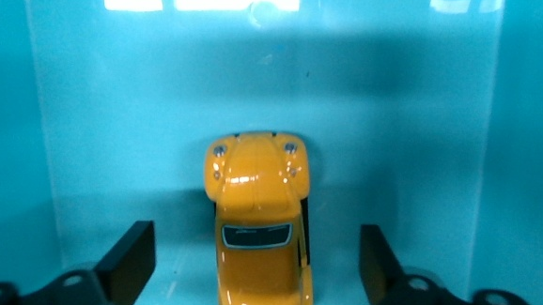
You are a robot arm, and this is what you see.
Question: Tell me the horizontal and vertical moves to align the end effector with the car at (259, 254). Give it in millimeters.
Answer: right by 1 mm / down by 1 mm

Question: What is the distance between the camera and the car at (259, 254), in millimeters?
Answer: 158 mm

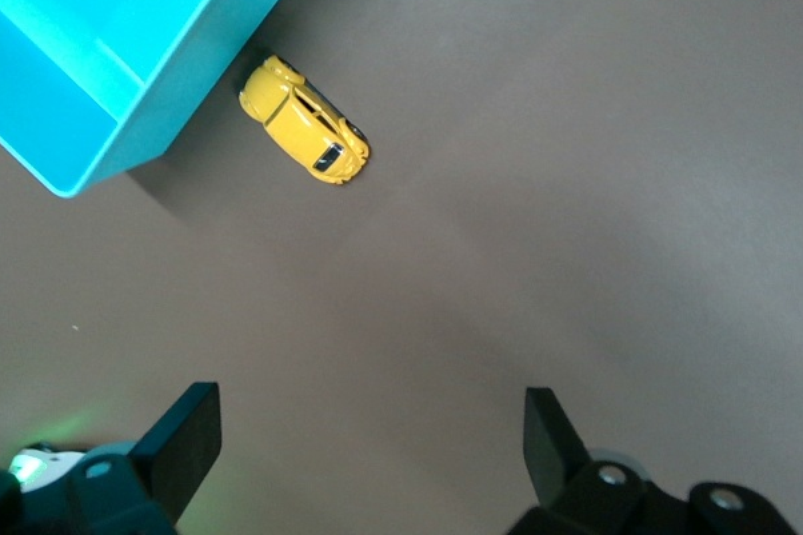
Question: Tell me the horizontal and vertical moves to align the end effector with the car at (302, 139). Give it in millimeters.
Answer: left by 64 mm / up by 102 mm

Question: What is the distance between the camera and the car at (302, 139), in millimeters?
Answer: 369 mm

